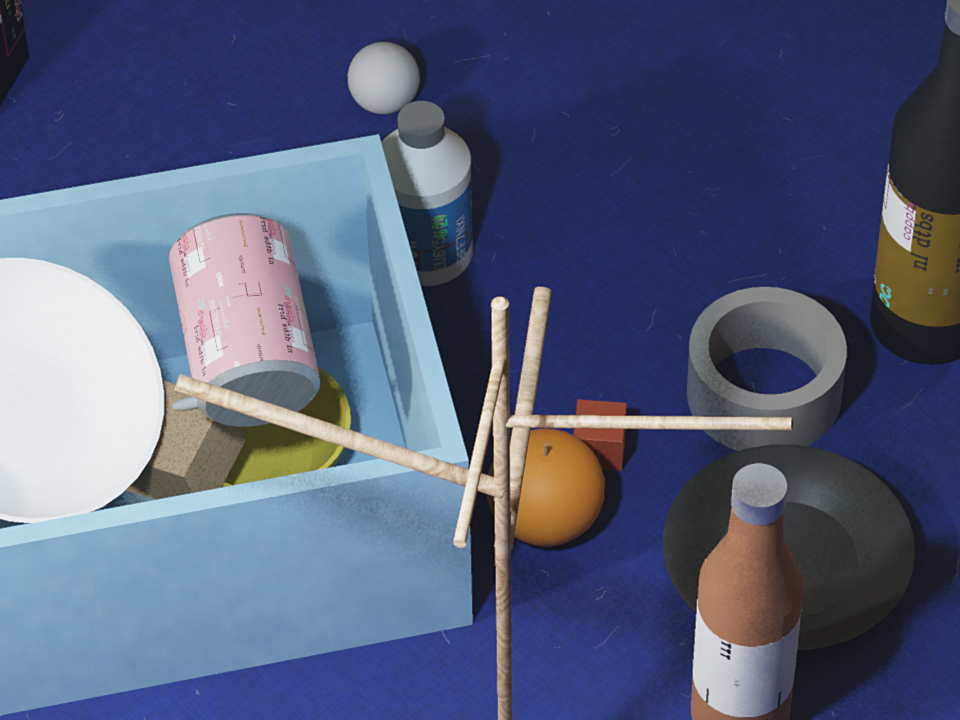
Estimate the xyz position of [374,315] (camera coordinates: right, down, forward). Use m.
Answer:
(-0.069, -0.029, 2.258)

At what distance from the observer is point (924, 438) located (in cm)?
221.6

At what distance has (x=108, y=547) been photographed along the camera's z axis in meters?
1.99

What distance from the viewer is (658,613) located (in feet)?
7.00

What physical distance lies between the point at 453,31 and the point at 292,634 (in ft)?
1.76

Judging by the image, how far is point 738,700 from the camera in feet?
6.65

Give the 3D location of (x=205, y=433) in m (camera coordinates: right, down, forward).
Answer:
(-0.167, 0.045, 2.103)

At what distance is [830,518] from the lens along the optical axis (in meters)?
2.17

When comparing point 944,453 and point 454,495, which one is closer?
point 454,495

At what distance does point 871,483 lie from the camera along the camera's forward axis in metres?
2.17

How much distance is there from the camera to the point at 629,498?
2190 mm

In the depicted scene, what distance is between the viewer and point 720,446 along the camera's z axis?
2214mm

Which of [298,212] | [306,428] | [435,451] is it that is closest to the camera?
[306,428]

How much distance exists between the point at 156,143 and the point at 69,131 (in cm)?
6.2

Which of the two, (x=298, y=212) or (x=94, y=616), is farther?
(x=298, y=212)

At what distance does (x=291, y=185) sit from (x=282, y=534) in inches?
9.98

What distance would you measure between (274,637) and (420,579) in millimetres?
97
